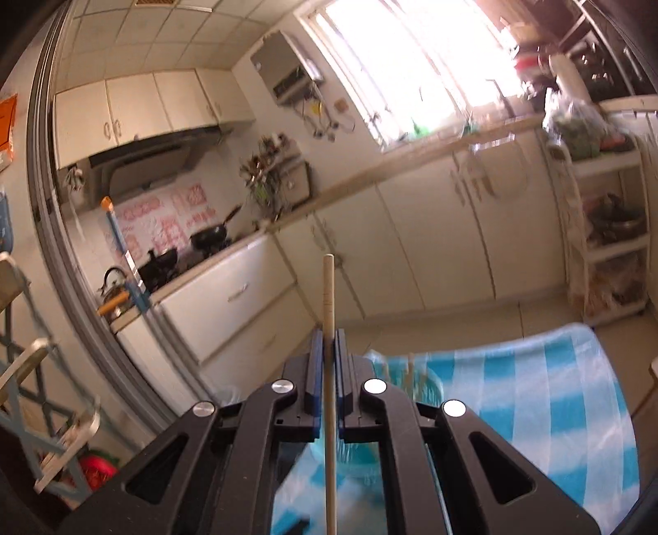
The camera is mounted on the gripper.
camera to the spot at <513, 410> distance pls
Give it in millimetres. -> 243
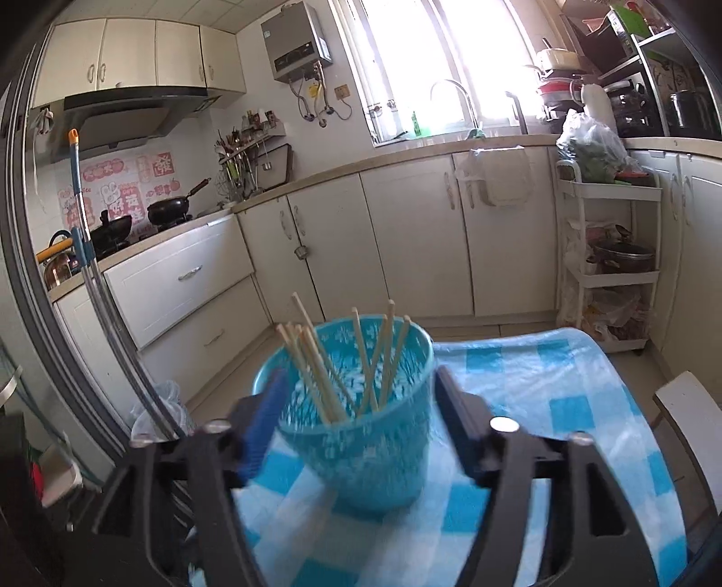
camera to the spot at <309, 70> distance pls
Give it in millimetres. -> 1226
